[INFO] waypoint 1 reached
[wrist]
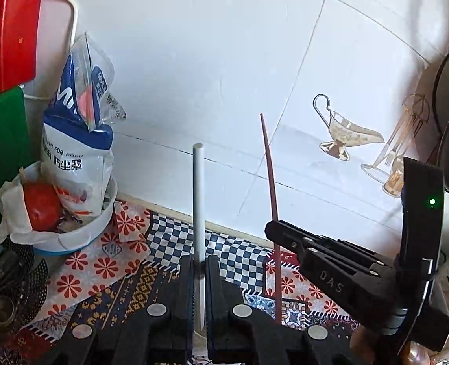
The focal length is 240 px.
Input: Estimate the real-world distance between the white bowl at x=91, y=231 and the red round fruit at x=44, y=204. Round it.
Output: 3 in
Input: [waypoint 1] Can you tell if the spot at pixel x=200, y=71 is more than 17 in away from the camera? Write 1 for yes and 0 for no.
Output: 0
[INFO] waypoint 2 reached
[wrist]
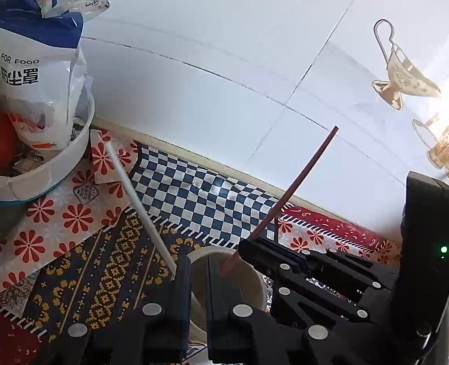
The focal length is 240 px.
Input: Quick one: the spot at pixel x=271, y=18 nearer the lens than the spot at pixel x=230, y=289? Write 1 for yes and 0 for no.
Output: 0
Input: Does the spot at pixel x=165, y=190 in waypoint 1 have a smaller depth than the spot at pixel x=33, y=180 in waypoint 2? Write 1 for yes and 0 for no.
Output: 0
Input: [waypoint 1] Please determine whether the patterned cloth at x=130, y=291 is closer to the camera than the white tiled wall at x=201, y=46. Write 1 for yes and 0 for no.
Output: 0
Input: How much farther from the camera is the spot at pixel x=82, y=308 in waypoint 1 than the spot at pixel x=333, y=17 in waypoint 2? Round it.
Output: 4 in
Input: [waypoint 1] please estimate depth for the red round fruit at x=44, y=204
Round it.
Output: 11 in
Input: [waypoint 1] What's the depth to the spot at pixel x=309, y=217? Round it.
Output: 17 in
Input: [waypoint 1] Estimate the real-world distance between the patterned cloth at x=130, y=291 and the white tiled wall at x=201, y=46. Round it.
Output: 15 in
